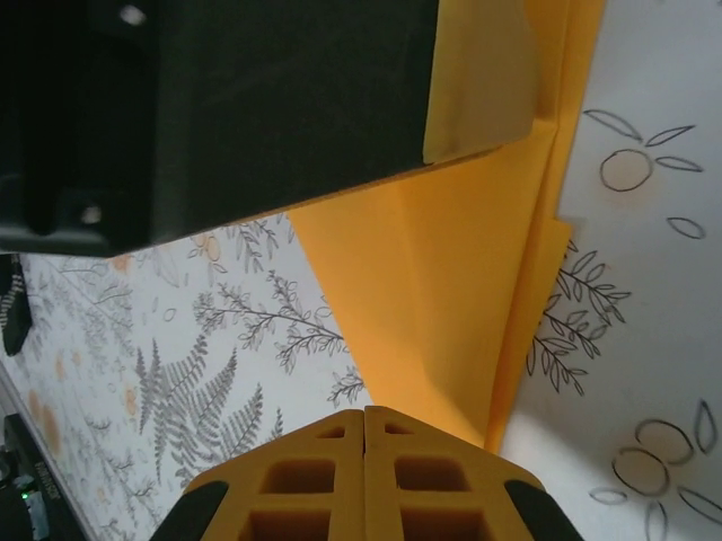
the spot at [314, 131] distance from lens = 0.05 m.
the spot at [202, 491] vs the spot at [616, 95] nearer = The spot at [202, 491].
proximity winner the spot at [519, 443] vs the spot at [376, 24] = The spot at [376, 24].
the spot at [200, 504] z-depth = 0.06 m.
